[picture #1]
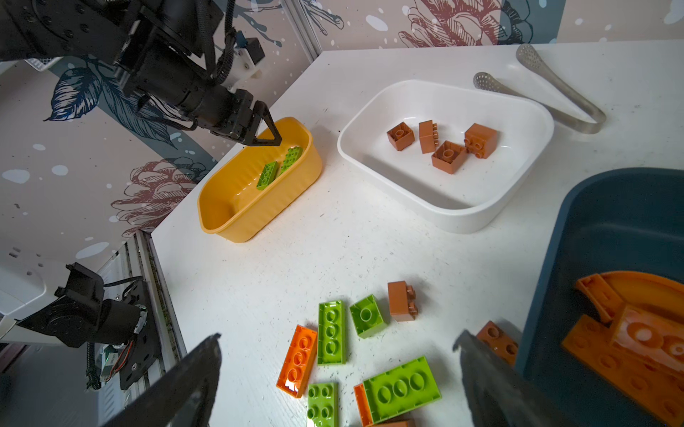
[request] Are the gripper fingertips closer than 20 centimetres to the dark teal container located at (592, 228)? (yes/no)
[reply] No
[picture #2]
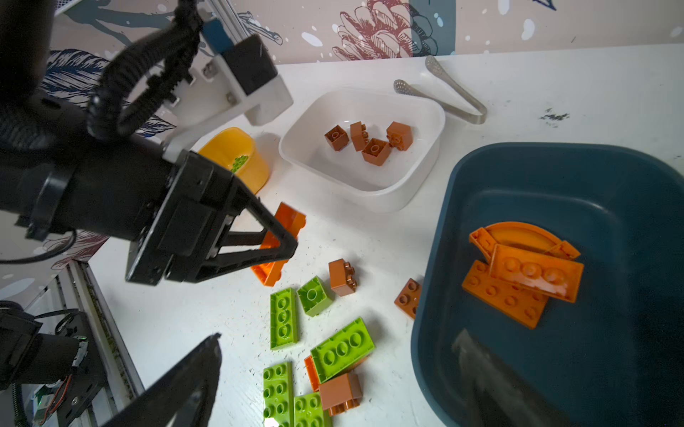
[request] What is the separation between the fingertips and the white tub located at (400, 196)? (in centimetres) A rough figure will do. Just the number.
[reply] 22
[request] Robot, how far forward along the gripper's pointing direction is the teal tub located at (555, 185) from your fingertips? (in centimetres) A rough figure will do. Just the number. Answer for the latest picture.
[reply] 17
